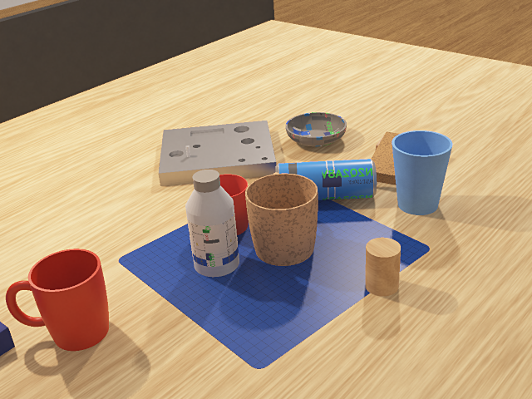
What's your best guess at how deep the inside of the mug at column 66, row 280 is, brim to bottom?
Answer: roughly 3.1 inches
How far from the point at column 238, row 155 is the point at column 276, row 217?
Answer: roughly 10.6 inches
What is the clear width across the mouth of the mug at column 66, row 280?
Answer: roughly 2.6 inches
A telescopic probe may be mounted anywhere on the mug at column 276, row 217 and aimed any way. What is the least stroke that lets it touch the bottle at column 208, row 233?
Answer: roughly 0.6 inches
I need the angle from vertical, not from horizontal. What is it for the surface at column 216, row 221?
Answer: roughly 0°
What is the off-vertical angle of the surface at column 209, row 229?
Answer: roughly 0°
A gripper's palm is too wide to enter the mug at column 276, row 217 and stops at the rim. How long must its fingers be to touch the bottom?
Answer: roughly 3.0 inches
